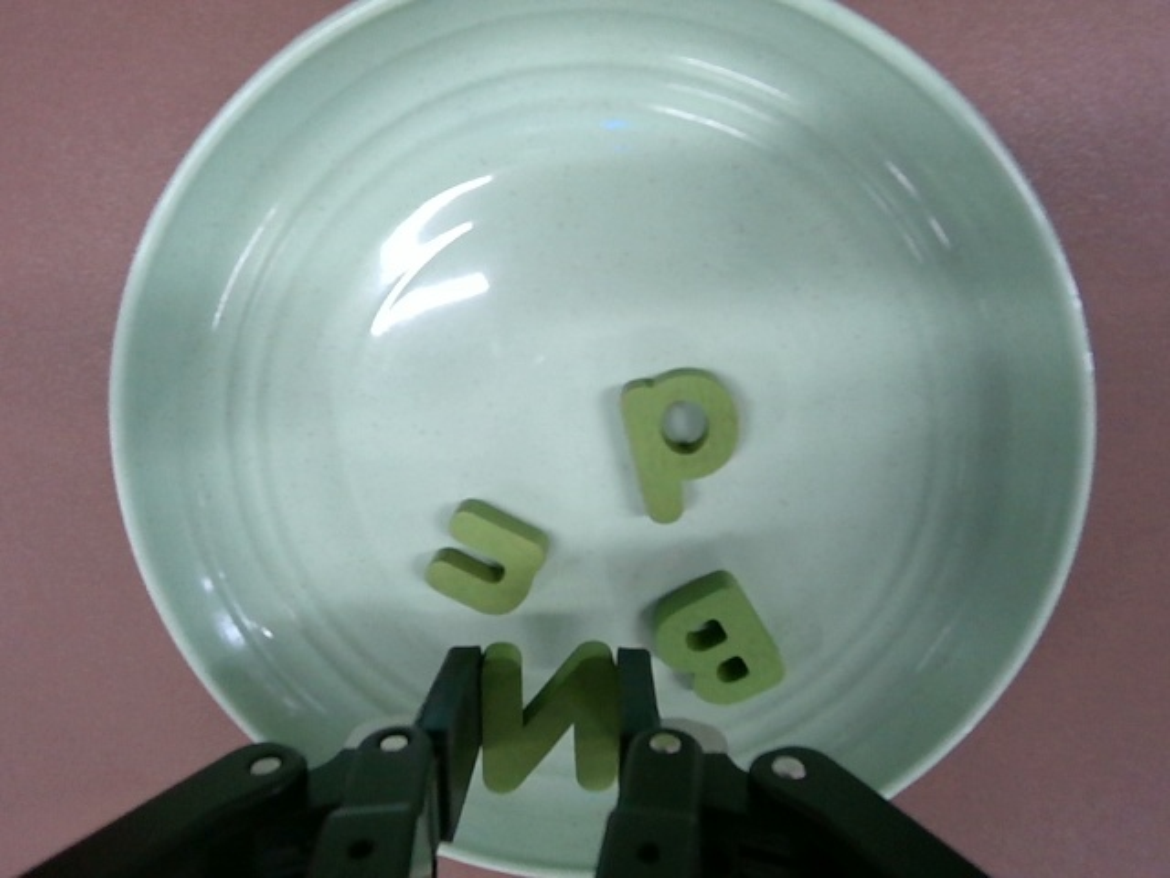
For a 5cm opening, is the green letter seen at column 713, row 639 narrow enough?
Yep
